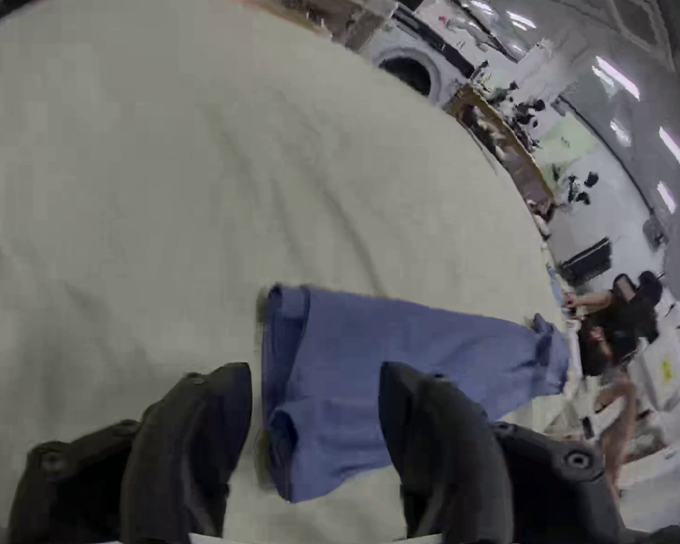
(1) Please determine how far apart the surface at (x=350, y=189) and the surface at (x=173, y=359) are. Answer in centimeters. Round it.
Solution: I get 21 centimeters.
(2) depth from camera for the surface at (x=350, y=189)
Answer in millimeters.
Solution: It's about 247 millimeters away.
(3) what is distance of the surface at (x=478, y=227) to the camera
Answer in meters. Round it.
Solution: About 0.43 meters.
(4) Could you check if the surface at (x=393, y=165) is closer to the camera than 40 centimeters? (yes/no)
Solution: Yes.
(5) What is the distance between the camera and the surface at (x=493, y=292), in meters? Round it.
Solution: 0.36 meters or so.
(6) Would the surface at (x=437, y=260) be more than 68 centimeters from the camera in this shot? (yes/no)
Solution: No.
